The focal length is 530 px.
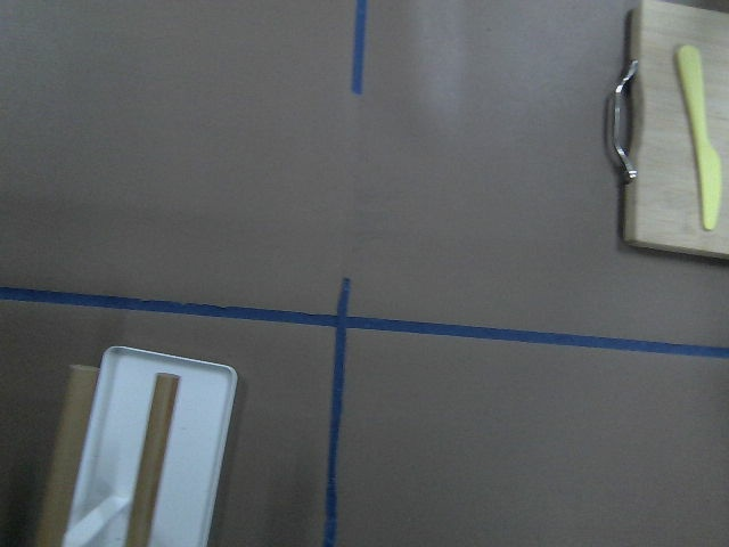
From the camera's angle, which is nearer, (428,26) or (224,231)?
(224,231)

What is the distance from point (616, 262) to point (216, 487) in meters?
0.40

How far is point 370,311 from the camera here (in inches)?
18.19

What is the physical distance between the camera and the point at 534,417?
0.47 m

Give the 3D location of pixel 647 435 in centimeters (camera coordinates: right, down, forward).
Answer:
(25.2, 14.2, 47.2)

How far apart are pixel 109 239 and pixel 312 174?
0.592ft

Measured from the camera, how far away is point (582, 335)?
47.6 cm

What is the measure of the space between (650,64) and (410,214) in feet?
0.88

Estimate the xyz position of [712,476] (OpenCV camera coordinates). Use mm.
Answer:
(312, 180, 472)

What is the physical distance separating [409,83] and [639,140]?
0.22 meters

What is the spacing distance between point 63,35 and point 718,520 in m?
0.72

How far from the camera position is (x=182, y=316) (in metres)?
0.45

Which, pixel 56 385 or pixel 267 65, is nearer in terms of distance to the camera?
pixel 56 385

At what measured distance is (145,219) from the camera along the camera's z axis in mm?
452

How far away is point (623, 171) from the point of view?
49.6 centimetres

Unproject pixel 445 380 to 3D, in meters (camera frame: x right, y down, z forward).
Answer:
(0.070, 0.090, 0.462)

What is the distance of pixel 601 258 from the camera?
0.49 metres

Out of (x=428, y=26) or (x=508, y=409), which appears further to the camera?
(x=428, y=26)

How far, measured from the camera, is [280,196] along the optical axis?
0.47 metres

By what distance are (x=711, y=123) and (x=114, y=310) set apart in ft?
1.85

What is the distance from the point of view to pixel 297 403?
17.65 inches
